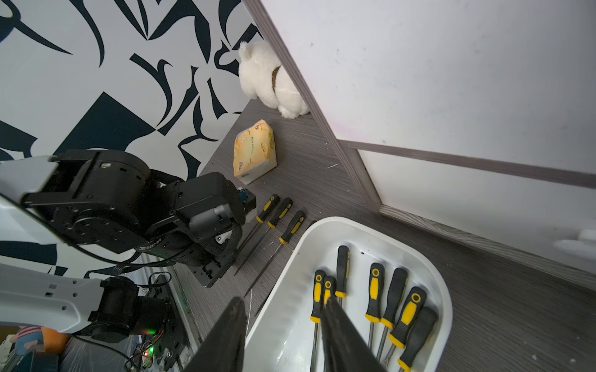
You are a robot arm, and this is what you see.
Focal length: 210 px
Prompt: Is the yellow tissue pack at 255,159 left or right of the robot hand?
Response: left

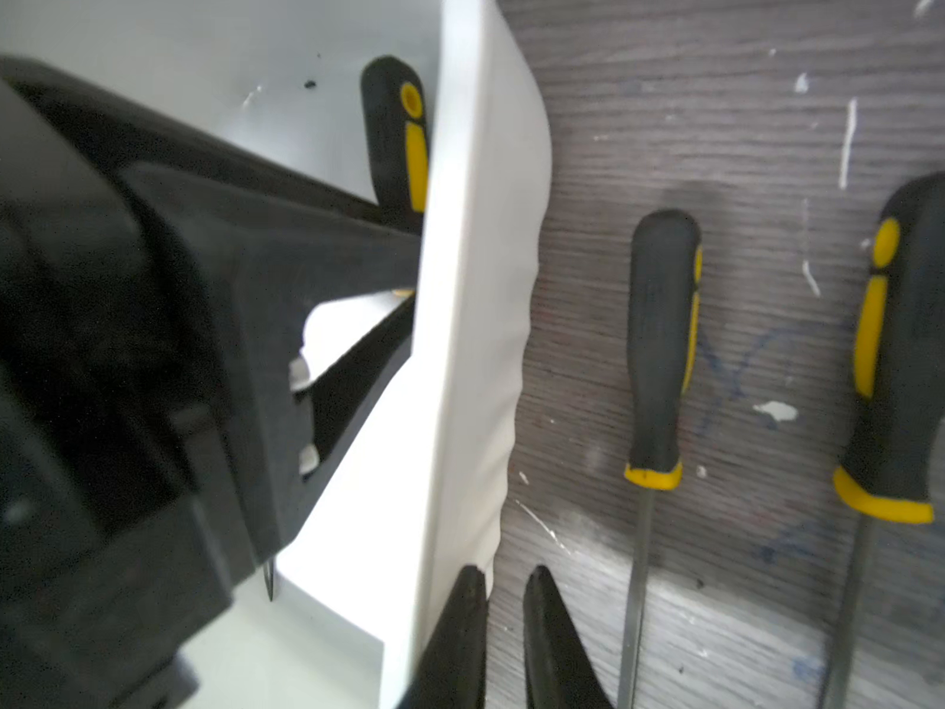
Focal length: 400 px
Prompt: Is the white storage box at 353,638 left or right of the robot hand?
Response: left

